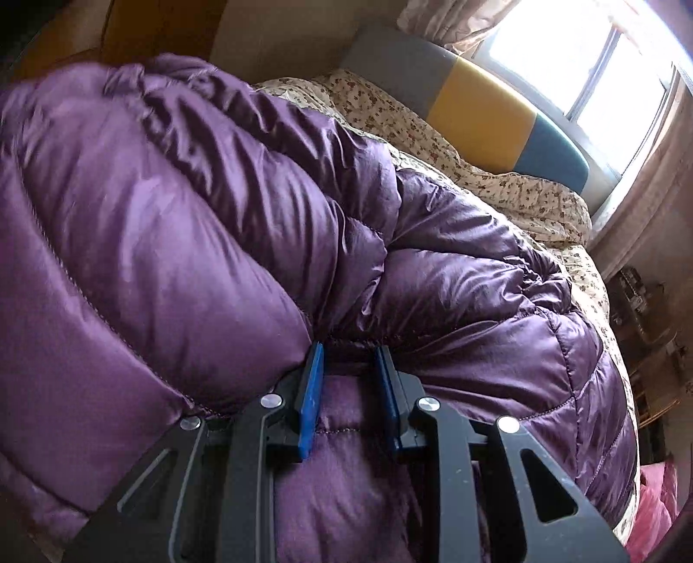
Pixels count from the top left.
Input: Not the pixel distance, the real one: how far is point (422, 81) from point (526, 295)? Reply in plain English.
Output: Between point (422, 81) and point (526, 295), the distance is 93.7 centimetres.
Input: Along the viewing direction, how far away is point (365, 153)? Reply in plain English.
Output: The distance between the camera and point (365, 153) comes out to 14.0 centimetres.
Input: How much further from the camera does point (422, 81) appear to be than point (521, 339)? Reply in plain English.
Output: The range offset of point (422, 81) beyond point (521, 339) is 58.6 centimetres.
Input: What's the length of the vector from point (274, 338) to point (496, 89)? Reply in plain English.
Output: The direct distance between point (274, 338) and point (496, 89) works out to 111.4 centimetres.
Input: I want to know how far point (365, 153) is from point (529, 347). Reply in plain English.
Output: As the crow flies, point (365, 153) to point (529, 347) is 14.3 centimetres.
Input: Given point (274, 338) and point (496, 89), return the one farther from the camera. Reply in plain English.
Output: Given point (274, 338) and point (496, 89), the farther one from the lens is point (496, 89).
